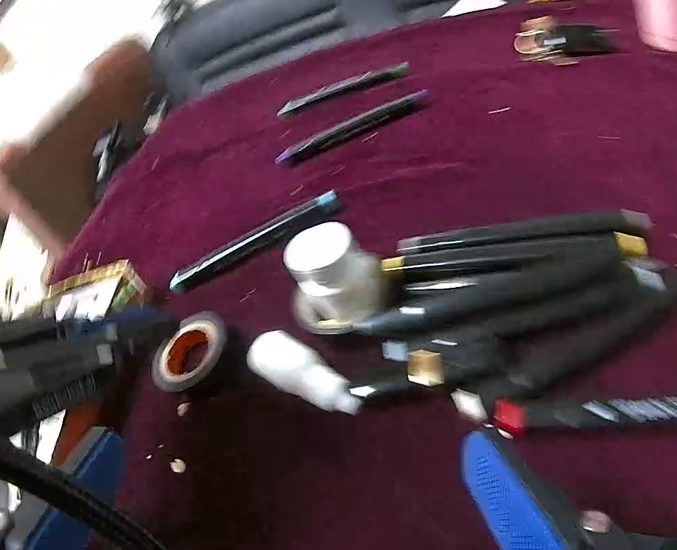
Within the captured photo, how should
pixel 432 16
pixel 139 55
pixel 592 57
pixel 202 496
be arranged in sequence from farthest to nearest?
pixel 139 55 → pixel 432 16 → pixel 592 57 → pixel 202 496

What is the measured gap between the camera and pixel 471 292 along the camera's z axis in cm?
20.0

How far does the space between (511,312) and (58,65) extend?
2451mm

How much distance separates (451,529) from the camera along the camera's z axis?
15.4 centimetres

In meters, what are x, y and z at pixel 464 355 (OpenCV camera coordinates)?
(0.059, 0.036, 0.189)

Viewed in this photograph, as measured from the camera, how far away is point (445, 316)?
20.3cm

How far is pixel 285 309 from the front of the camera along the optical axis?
277mm

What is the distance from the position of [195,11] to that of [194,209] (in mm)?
1402

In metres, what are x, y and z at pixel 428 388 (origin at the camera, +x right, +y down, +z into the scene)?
(0.045, 0.055, 0.198)

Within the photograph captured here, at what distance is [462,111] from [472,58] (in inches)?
4.28

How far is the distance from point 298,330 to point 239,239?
4.07 inches

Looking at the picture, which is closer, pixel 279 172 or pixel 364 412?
pixel 364 412

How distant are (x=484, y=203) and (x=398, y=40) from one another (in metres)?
0.347

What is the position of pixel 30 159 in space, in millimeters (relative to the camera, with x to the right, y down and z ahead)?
(-1002, -415, 1095)

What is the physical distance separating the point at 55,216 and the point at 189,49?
2.628 feet

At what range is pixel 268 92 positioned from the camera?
1.795 feet

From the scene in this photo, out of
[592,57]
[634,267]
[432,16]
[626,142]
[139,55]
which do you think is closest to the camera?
[634,267]

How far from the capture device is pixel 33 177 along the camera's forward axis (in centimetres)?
111.1

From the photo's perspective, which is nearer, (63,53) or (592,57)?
(592,57)

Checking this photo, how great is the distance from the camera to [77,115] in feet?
4.130

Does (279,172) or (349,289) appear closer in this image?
(349,289)

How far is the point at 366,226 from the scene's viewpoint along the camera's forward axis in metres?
0.297

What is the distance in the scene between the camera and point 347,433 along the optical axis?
20.4cm
